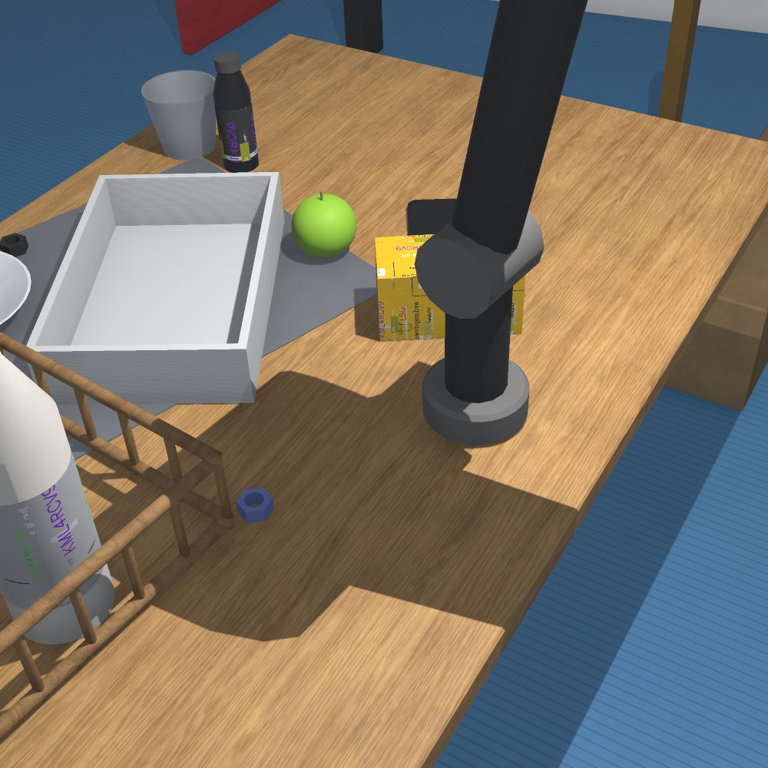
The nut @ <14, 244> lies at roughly 1.167m from the camera.
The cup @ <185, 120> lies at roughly 1.278m from the camera.
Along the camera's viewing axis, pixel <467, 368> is 0.897m out.
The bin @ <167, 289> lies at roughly 1.114m from the camera.
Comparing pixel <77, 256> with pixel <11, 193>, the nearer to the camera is pixel <77, 256>.
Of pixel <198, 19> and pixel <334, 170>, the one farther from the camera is pixel <198, 19>.
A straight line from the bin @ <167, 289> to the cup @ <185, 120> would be 0.271m long.
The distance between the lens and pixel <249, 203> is 1.185m.
